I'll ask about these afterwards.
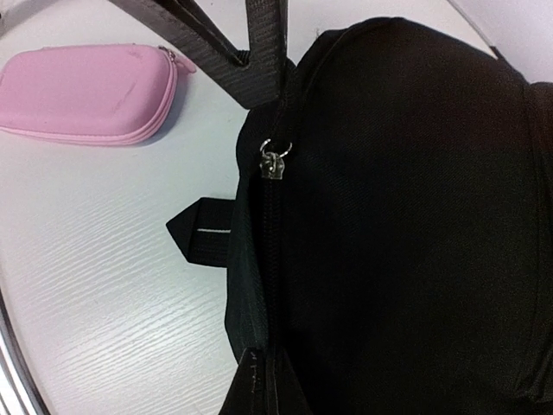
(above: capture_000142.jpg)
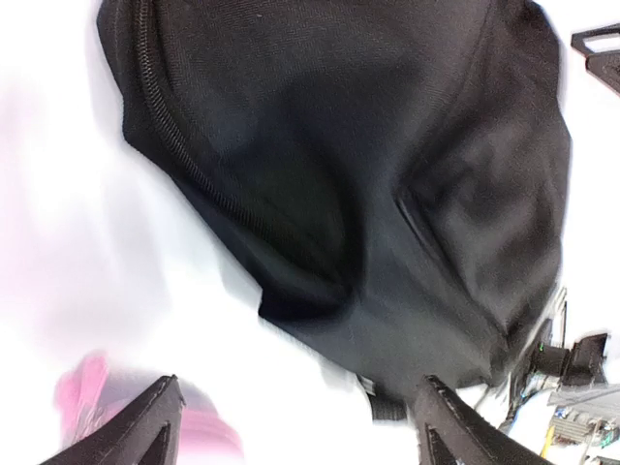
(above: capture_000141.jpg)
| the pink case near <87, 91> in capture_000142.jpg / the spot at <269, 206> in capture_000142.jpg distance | 20.4 centimeters. |
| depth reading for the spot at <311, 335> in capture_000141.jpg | 15.1 centimeters. |
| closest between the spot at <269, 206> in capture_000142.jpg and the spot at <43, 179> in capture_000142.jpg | The spot at <269, 206> in capture_000142.jpg. |
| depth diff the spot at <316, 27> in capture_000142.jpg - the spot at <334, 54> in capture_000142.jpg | 11.7 centimeters. |
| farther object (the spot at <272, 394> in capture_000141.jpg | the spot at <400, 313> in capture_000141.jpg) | The spot at <272, 394> in capture_000141.jpg. |
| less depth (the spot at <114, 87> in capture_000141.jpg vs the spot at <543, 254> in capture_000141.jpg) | The spot at <114, 87> in capture_000141.jpg. |
